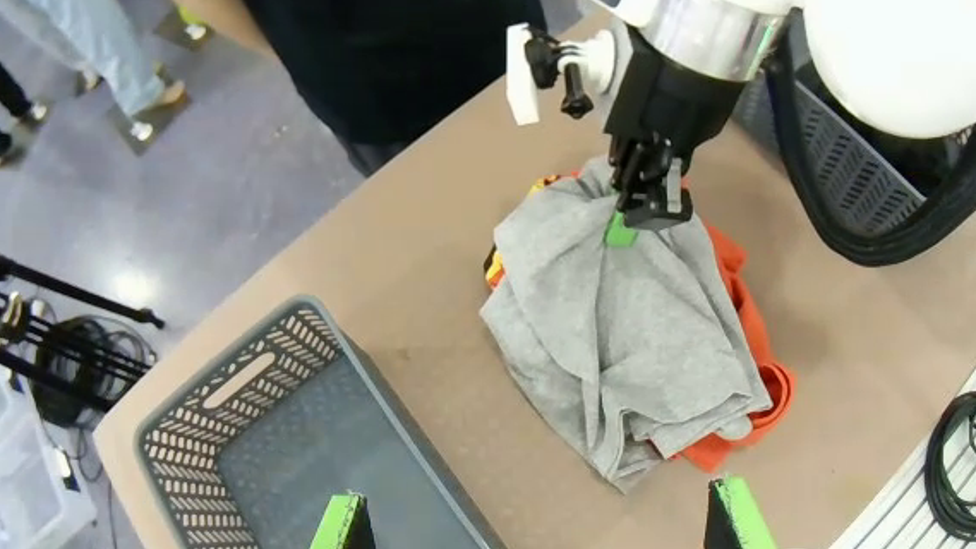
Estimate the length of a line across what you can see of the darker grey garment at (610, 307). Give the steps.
True span ≈ 23.5 cm
Opposite edges: (550, 188), (681, 448)
Span in pixels = √((681 - 550)² + (448 - 188)²) = 291 px
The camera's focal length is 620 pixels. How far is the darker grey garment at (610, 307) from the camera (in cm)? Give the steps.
Depth = focal length × true span / span in pixels = 620 × 23.5 / 291 = 50.1 cm
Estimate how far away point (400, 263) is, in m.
0.629
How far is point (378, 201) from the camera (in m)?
0.655
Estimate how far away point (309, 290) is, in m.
0.634
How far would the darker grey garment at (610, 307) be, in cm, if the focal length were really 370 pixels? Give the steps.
Depth = focal length × true span / span in pixels = 370 × 23.5 / 291 = 29.9 cm
